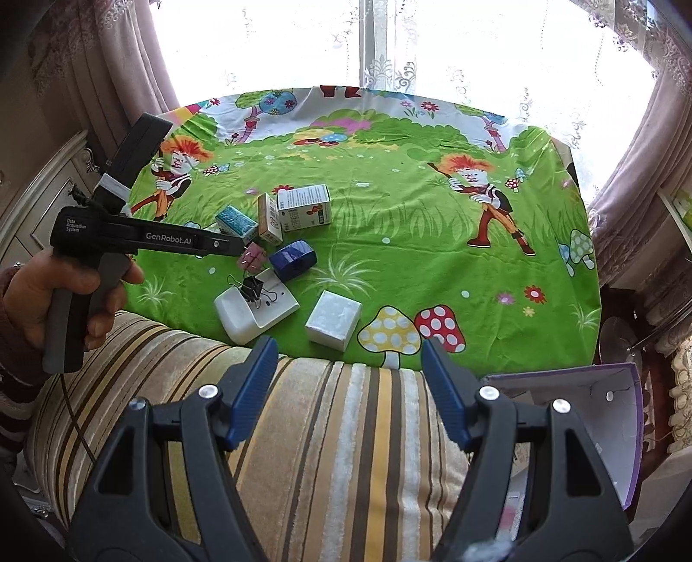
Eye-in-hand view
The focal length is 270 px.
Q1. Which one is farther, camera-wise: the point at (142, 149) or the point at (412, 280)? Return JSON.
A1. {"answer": "point at (412, 280)"}

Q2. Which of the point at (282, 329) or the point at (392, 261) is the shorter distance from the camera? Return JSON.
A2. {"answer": "point at (282, 329)"}

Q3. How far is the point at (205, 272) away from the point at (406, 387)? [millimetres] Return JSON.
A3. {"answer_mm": 279}

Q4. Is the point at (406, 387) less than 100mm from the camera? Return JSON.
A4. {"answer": false}

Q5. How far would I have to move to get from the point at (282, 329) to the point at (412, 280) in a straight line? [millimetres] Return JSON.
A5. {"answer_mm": 157}

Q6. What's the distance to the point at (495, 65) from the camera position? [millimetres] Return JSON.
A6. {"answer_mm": 464}

